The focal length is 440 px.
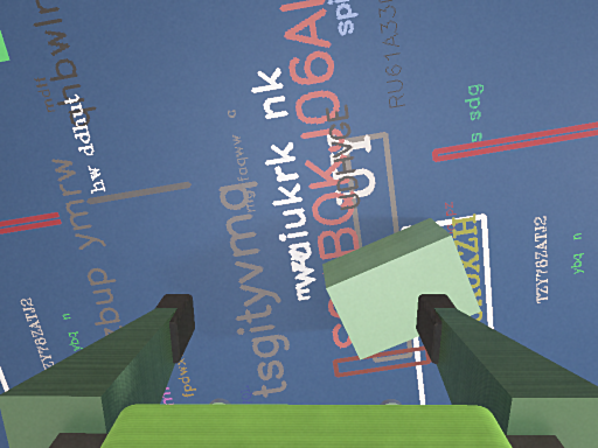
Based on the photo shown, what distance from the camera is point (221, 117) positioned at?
265 mm

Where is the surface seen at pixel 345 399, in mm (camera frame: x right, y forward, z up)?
(33, 316, -126)

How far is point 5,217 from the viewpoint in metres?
0.281

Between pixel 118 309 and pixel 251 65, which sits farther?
pixel 118 309

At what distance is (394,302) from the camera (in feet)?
0.830

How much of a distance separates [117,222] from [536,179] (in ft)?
0.872

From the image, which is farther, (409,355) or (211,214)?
(409,355)

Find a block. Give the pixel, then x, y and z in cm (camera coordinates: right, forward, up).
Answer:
(394, 285), at (5.4, 25.0, -3.5)

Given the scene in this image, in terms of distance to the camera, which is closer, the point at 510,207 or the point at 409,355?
the point at 510,207

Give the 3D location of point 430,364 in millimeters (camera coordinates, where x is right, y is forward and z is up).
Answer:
(92, 308, -99)

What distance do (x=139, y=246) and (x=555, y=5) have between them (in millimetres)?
287

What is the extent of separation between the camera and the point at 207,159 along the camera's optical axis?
0.271 m

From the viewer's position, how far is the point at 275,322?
30.0cm

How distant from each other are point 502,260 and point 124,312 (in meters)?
0.254

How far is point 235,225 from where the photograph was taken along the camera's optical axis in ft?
0.926

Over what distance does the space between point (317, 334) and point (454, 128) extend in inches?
6.32

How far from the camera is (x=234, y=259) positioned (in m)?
0.288

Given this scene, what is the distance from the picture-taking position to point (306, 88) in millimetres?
261
